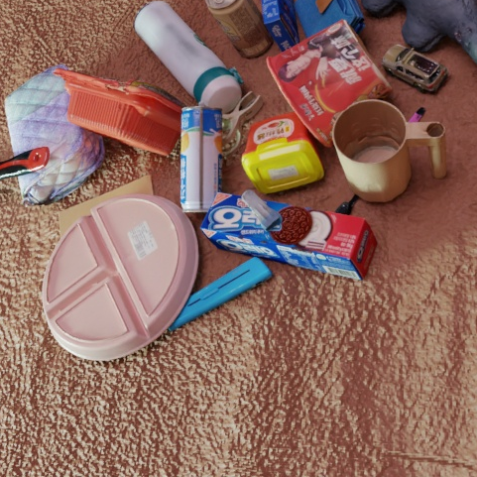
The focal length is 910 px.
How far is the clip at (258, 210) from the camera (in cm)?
107.4
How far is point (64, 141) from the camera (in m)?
1.29
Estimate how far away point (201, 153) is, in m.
1.14
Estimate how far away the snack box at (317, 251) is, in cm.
108.6
